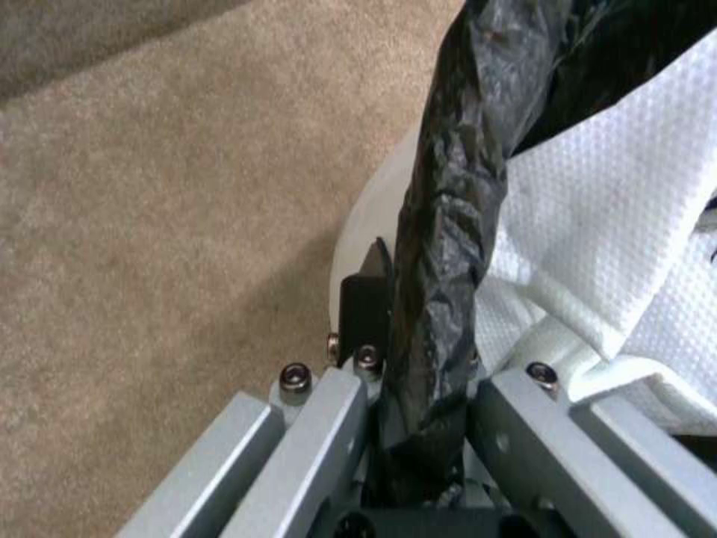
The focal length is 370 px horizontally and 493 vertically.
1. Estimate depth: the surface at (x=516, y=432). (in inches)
3.1 inches or so.
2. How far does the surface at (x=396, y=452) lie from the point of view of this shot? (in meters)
That's 0.081 meters.
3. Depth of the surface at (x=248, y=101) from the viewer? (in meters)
I'd estimate 0.394 meters.
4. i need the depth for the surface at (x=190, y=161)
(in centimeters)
About 36.2 centimeters from the camera.
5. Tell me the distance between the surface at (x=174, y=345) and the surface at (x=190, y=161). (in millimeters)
Close to 137 millimeters.
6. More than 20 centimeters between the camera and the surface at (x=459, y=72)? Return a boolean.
false
